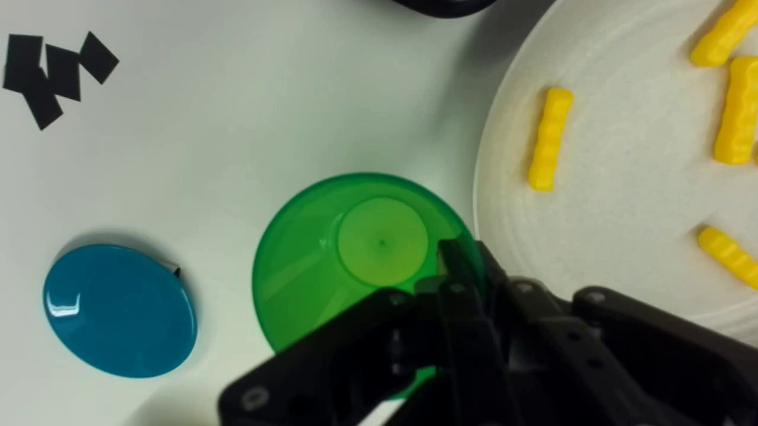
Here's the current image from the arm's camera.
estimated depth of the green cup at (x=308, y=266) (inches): 7
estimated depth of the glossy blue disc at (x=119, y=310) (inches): 11
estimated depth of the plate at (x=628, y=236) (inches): 10
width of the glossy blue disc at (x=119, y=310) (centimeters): 10
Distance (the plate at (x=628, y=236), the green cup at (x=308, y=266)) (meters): 0.19
